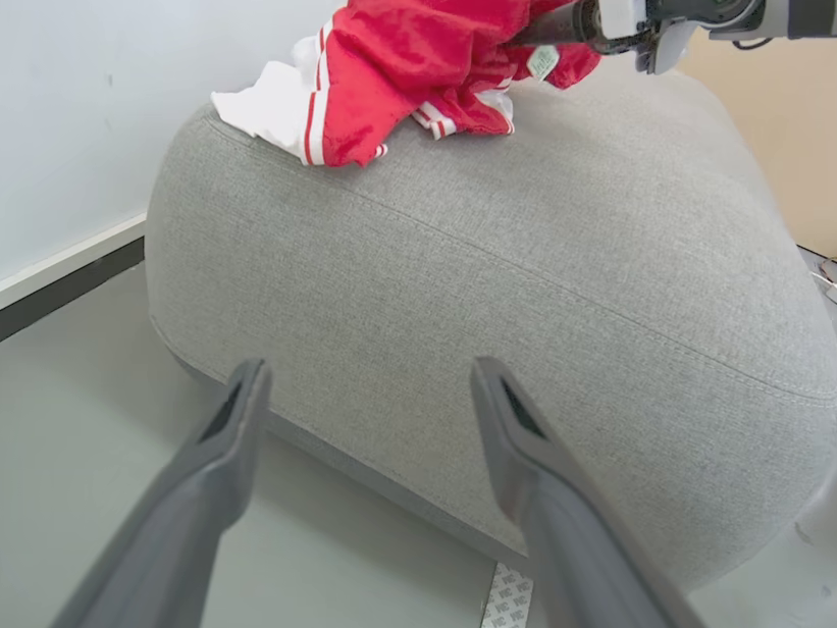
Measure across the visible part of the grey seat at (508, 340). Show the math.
Physical size ~ 50.8 cm
Opposite edges: (197, 376), (824, 305)
Size in the image = sqrt((824 - 197)**2 + (376 - 305)**2) = 631 px
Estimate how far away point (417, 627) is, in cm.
45.1
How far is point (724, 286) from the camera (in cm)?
32.4
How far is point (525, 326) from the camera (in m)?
0.32
